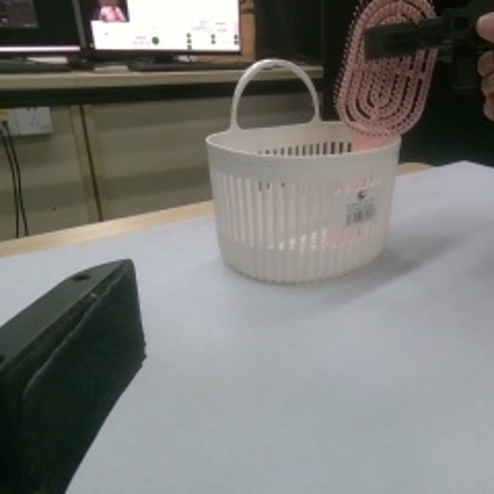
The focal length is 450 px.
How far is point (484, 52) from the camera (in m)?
0.326
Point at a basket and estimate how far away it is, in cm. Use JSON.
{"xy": [303, 217], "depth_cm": 31.4}
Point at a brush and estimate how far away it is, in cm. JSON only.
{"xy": [385, 85], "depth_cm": 35.1}
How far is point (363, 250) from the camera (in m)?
0.351
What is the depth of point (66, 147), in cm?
132.8
